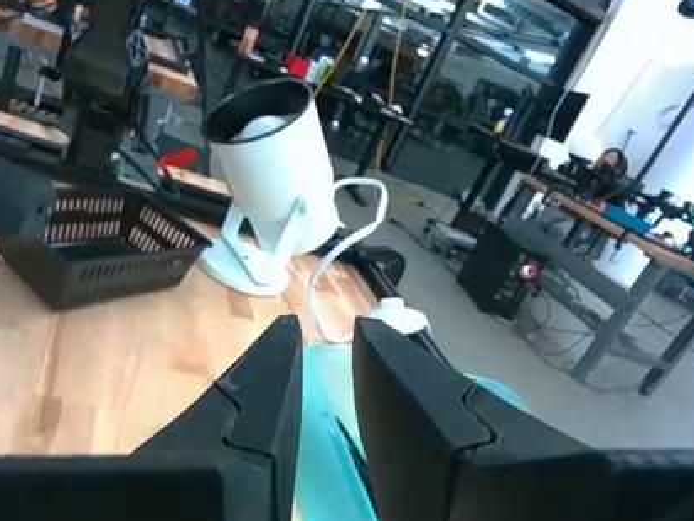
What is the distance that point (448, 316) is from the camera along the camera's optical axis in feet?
10.111

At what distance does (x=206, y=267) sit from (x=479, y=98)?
482.7cm

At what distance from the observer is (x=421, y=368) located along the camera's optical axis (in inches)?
3.25

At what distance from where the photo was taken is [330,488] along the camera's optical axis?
0.986 feet

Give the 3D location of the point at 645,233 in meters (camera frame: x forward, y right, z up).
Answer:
(3.146, 1.605, 0.147)

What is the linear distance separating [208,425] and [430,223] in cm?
427.0

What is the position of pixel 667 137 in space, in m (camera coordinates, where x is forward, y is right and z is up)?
(3.897, 2.136, 0.827)

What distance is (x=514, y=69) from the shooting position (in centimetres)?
494.0

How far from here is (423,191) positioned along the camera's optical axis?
531.2 cm

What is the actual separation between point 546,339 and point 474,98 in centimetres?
247.6

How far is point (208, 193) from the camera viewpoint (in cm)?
67.3

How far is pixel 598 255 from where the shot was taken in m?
3.531

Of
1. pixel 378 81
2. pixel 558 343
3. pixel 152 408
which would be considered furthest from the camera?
pixel 378 81

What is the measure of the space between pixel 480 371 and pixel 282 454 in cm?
269.0

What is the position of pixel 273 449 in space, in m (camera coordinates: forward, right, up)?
(0.061, -0.008, -0.021)

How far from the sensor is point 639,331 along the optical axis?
3.436 m

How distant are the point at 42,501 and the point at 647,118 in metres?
4.799

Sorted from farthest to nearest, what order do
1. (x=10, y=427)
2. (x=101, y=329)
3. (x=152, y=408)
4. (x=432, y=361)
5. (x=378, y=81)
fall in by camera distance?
(x=378, y=81), (x=101, y=329), (x=152, y=408), (x=10, y=427), (x=432, y=361)

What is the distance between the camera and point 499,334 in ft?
10.301

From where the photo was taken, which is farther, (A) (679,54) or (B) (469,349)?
(A) (679,54)

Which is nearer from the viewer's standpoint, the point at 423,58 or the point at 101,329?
the point at 101,329

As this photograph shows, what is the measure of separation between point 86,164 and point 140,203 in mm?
123
